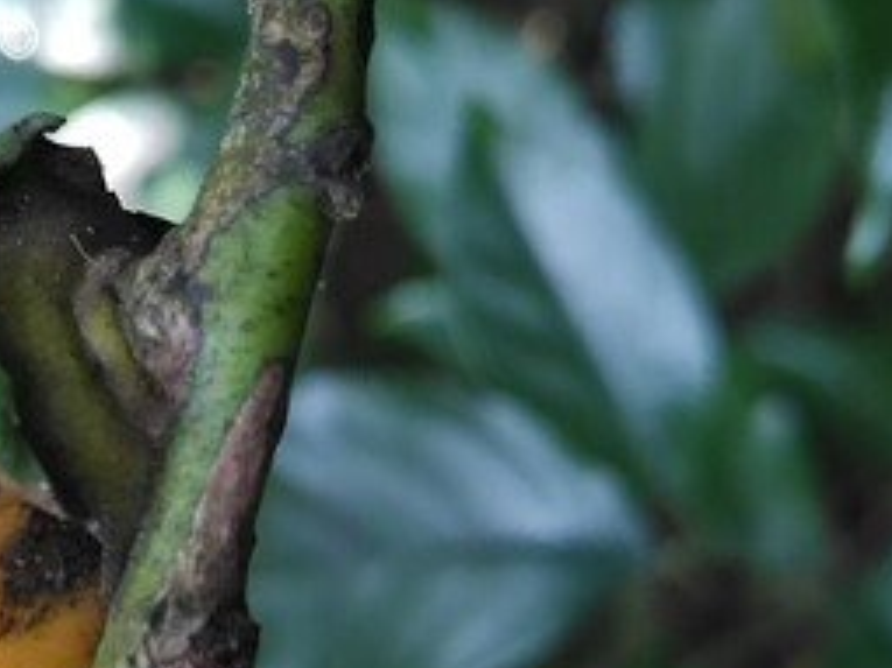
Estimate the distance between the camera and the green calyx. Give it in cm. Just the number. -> 14.2
